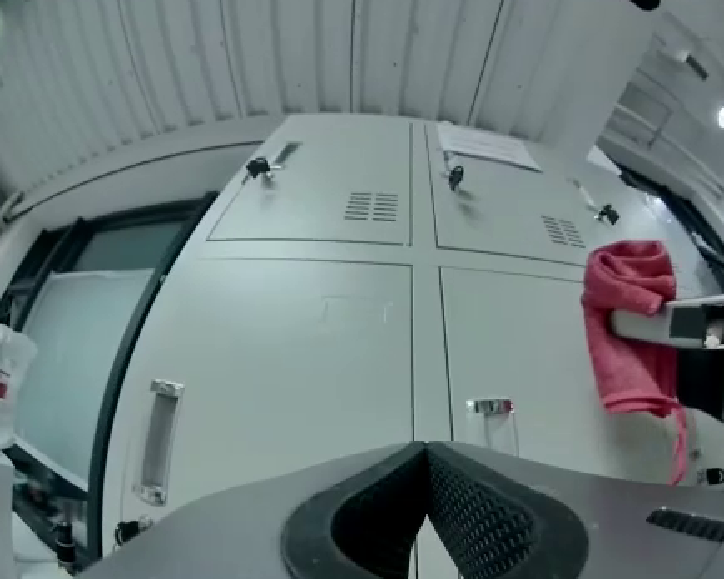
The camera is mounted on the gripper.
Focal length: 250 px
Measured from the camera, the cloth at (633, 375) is 10.0 cm away.
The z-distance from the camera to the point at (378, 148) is 44.2 cm.
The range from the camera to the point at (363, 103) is 141.4 cm.
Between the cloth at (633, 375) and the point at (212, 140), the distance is 217.1 cm.
